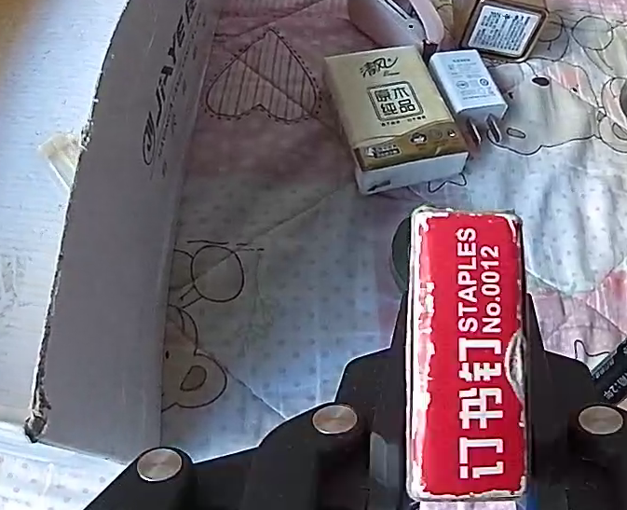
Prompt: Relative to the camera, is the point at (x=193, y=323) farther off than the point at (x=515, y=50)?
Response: no

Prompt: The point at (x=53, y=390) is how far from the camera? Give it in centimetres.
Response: roughly 11.5cm

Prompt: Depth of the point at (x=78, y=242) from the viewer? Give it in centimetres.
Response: roughly 13.2cm

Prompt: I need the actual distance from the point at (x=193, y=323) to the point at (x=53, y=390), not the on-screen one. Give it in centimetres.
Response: roughly 13.2cm

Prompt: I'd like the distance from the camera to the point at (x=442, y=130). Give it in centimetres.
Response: roughly 26.3cm

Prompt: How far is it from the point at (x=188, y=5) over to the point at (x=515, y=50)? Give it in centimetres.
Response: roughly 20.2cm

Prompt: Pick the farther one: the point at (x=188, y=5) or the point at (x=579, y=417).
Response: the point at (x=188, y=5)

